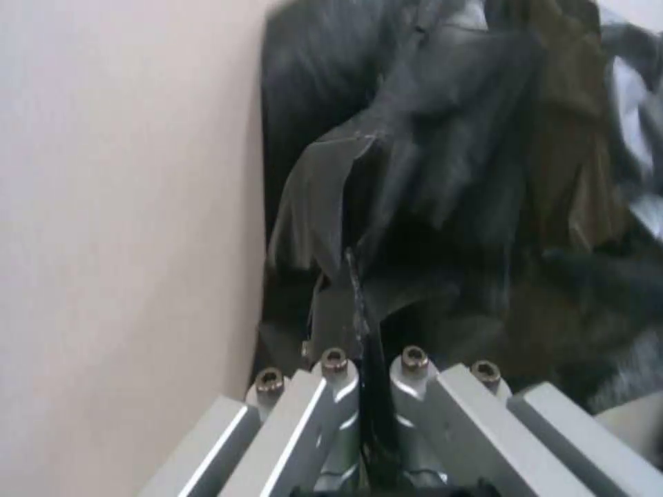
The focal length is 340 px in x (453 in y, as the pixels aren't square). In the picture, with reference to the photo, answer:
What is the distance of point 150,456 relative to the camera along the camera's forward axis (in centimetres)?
33.8

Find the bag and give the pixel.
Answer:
(443, 173)

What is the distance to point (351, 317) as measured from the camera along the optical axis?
0.390 feet
